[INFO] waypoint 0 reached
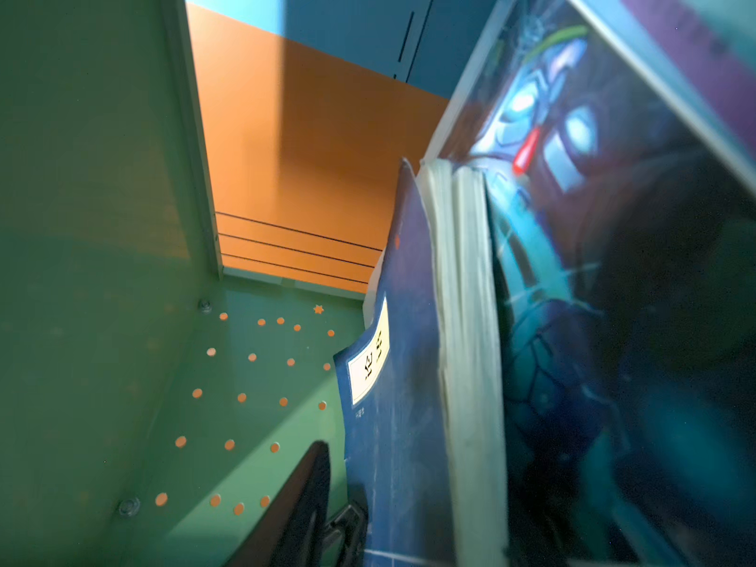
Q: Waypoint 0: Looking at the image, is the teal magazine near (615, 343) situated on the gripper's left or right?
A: right
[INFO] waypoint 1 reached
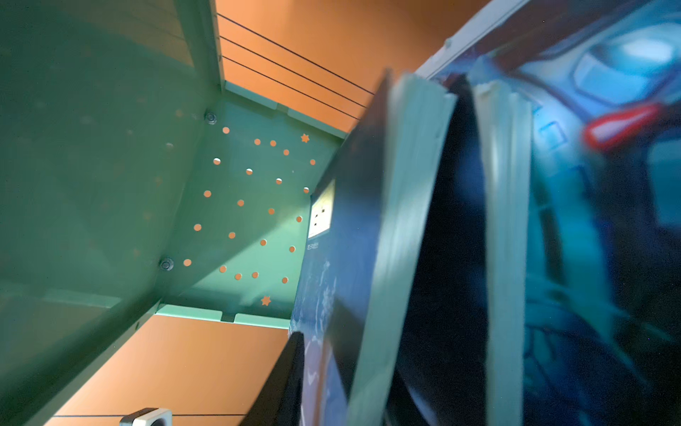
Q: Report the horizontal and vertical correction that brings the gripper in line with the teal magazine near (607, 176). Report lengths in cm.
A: 7.3 right / 6.6 up
